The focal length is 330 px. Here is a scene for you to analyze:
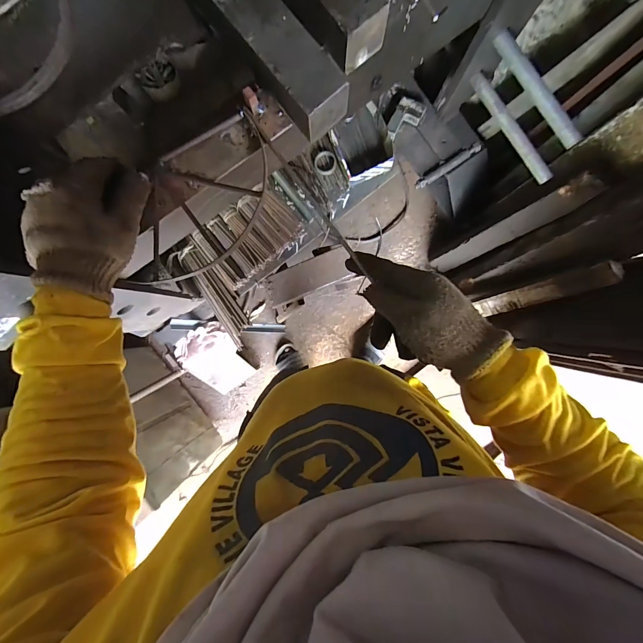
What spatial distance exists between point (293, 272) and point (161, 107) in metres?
0.927

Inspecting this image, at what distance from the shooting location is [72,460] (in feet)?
0.869

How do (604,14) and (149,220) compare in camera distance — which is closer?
(149,220)

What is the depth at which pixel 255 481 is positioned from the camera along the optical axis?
24.4 centimetres

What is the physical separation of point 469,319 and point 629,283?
792 millimetres

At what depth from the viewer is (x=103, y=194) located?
321 millimetres

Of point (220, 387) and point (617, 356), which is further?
point (220, 387)

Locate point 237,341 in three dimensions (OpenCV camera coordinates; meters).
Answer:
(-0.234, 0.057, 0.922)

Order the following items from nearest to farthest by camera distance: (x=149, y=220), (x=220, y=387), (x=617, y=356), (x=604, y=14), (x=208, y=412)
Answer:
(x=149, y=220) → (x=617, y=356) → (x=604, y=14) → (x=220, y=387) → (x=208, y=412)

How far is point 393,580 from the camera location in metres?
0.143

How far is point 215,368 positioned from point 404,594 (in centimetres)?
110.8

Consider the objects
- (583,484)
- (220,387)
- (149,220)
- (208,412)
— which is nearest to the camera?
(583,484)

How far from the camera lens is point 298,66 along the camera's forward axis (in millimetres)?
303

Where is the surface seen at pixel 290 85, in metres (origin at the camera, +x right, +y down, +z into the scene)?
(-0.028, -0.216, 0.303)

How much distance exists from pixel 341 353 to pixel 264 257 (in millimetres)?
586

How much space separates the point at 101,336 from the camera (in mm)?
300

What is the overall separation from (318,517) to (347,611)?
0.037 m

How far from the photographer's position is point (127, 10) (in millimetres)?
453

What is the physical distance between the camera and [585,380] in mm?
1171

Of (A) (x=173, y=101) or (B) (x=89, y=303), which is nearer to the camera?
(B) (x=89, y=303)

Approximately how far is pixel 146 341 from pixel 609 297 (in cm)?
146.8

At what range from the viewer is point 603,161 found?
72.4cm

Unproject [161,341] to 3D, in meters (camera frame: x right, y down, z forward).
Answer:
(-0.528, 0.066, 1.086)
